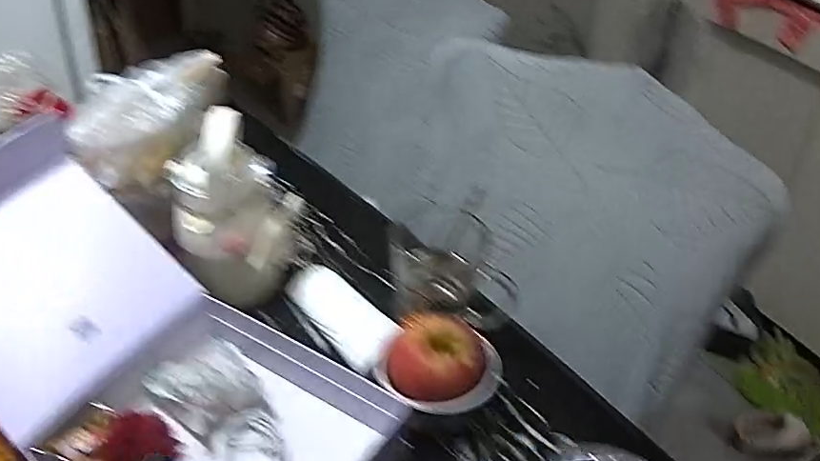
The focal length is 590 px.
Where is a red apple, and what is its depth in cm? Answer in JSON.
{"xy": [433, 352], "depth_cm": 44.6}
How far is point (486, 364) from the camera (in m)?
0.464
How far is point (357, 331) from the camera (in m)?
0.535
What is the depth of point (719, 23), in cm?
117.9
